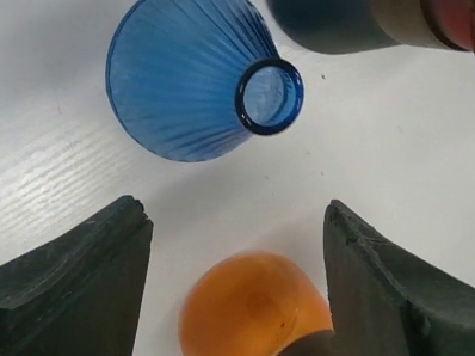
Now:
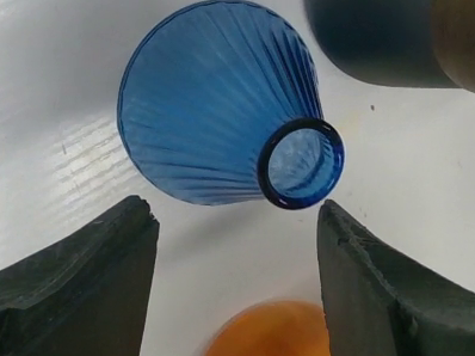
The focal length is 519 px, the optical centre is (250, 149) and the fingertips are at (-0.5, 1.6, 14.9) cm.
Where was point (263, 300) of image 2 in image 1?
[236, 253]
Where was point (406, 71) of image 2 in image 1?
[348, 34]
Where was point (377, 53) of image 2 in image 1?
[324, 19]
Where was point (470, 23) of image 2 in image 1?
out of view
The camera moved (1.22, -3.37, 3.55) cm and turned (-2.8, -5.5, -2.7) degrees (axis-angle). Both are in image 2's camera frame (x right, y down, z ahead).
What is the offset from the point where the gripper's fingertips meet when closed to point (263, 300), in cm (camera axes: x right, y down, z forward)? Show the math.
In image 1: (236, 253)
Lens distortion: small
With the camera's turn undone = (236, 253) rotated by (2.8, 5.5, 2.7) degrees = (282, 227)
Parallax in y = 227 - 300 = -73 px
Pixels from centre = 227 - 149 = 78 px
Depth = (focal length * move down - pixels from centre * move ahead) / parallax = (519 * (-3.37) - 78 * 3.55) / (-73) = (-1749.03 - 276.9) / (-73) = -2025.93 / (-73) = 27.8 cm
Right of the camera = (x - centre x) * depth / focal length = (263 - 250) * 27.8 / 519 = 0.7 cm
Down from the camera = (y - centre y) * depth / focal length = (300 - 149) * 27.8 / 519 = 8.1 cm
From the fingertips = (right, down, depth) - fingertips = (0.7, 8.1, 27.8) - (-0.5, 1.6, 14.9) = (1.2, 6.5, 12.9) cm
Between the fingers? no
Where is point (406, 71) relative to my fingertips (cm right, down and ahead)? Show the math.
In image 1: (348, 34)
Lens distortion: small
With the camera's turn undone = (348, 34) rotated by (2.8, 5.5, 2.7) degrees = (408, 10)
Parallax in y = 10 - 71 = -61 px
Pixels from centre = 10 - 149 = -139 px
Depth = (focal length * move down - pixels from centre * move ahead) / parallax = (519 * (-3.37) - (-139) * 3.55) / (-61) = (-1749.03 - (-493.45)) / (-61) = -1255.58 / (-61) = 20.6 cm
Right of the camera = (x - centre x) * depth / focal length = (406 - 250) * 20.6 / 519 = 6.2 cm
Down from the camera = (y - centre y) * depth / focal length = (71 - 149) * 20.6 / 519 = -3.1 cm
From the fingertips = (right, down, depth) - fingertips = (6.2, -3.1, 20.6) - (-0.5, 1.6, 14.9) = (6.7, -4.7, 5.7) cm
Between the fingers? no
